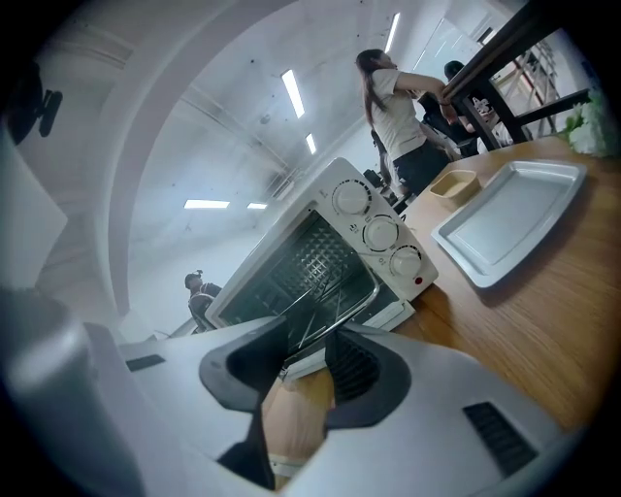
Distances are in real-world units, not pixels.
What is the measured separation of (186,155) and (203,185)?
850 mm

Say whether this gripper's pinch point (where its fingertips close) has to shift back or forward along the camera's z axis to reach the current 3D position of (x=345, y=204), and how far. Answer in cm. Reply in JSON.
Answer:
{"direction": "forward", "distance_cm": 7.9}

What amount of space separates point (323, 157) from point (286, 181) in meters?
1.557

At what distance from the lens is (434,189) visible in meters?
0.376

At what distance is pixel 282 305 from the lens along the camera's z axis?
1.566ft

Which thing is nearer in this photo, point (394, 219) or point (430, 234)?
point (394, 219)

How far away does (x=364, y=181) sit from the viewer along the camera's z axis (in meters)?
0.179

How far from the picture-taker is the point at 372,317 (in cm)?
24.1

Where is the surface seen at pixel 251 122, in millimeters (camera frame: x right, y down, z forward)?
(-1168, -2542, 2349)

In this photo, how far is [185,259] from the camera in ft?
9.019

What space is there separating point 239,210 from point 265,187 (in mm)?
1163

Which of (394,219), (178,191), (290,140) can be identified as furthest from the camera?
(290,140)

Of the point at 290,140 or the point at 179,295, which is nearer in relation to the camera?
the point at 179,295

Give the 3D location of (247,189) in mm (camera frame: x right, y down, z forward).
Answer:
(-1821, -1714, 4024)

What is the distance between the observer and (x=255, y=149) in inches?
120.03

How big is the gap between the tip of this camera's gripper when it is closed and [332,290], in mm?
408

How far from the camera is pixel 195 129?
1595 millimetres

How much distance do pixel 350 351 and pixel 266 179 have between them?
16.562 feet

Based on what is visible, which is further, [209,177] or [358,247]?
[209,177]

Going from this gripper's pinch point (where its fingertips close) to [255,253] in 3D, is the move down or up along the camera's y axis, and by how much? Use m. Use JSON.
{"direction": "up", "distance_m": 0.043}

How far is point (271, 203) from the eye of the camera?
17.916ft

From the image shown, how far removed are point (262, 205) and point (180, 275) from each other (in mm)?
3211

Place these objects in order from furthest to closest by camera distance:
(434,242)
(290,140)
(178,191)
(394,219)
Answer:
(290,140), (178,191), (434,242), (394,219)

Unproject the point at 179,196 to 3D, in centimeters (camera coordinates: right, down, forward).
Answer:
(-255.3, -99.6, 223.7)

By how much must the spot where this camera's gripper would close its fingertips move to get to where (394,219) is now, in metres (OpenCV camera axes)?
(0.125, -0.091, 0.079)

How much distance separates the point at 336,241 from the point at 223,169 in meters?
3.490

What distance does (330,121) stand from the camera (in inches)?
151.26
